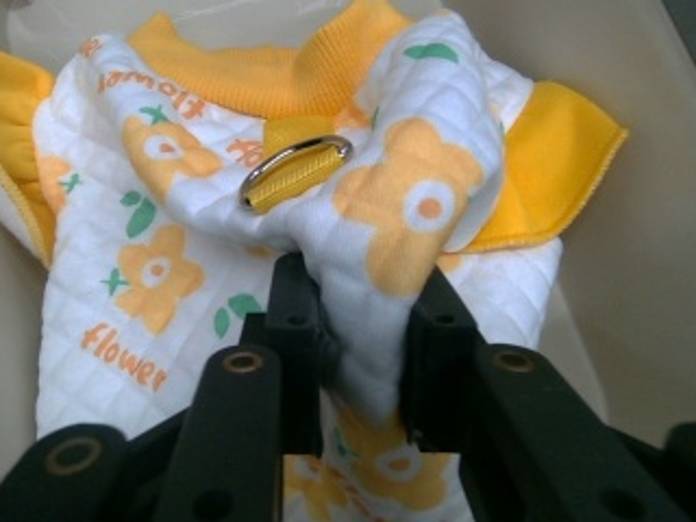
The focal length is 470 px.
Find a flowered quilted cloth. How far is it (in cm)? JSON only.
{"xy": [159, 109], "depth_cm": 11.9}
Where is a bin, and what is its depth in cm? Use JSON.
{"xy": [653, 342], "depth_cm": 13.7}
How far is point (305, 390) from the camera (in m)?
0.077
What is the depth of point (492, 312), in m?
0.122
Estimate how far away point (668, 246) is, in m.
0.123
